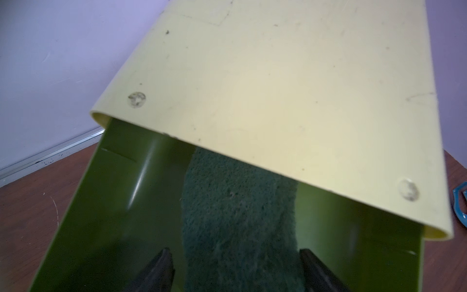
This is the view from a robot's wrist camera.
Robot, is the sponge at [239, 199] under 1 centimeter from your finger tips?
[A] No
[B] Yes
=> A
